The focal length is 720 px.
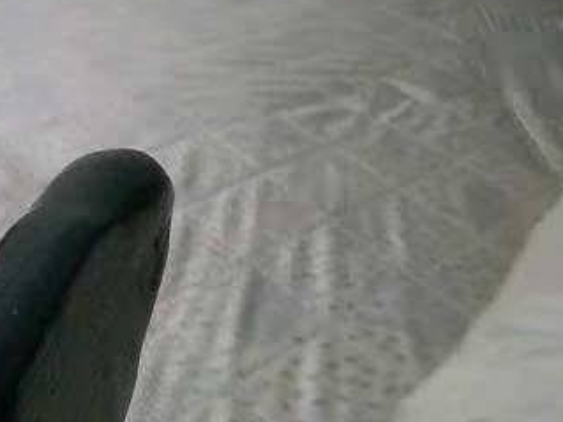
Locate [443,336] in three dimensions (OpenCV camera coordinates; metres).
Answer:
(0.130, 0.100, 0.576)

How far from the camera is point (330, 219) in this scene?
2.237 ft

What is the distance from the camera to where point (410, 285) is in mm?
619

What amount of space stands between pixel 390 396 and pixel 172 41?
592mm

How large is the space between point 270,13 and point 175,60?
0.208m

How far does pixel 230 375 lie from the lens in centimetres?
53.6

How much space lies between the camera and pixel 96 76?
0.860 m

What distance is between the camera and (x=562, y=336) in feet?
1.390

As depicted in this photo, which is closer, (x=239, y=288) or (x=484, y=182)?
(x=239, y=288)

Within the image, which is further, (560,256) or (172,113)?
(172,113)

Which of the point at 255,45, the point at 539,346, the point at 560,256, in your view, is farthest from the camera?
the point at 255,45

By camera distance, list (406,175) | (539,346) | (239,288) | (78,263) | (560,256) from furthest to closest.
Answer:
(406,175) → (239,288) → (560,256) → (539,346) → (78,263)

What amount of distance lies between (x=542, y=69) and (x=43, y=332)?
0.991 m

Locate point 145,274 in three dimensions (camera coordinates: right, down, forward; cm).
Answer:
(-1.8, 0.8, 9.8)

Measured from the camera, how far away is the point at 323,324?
579mm

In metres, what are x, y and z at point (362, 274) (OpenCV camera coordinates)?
(0.071, 0.054, 0.626)

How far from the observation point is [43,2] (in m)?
1.005

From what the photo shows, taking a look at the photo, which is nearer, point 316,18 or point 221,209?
point 221,209

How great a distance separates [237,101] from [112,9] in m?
0.293

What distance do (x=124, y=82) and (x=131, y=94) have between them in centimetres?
3.0

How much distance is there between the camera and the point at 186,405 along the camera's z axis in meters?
0.514

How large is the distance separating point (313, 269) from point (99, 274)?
0.551m

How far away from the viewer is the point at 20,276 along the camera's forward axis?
0.238ft
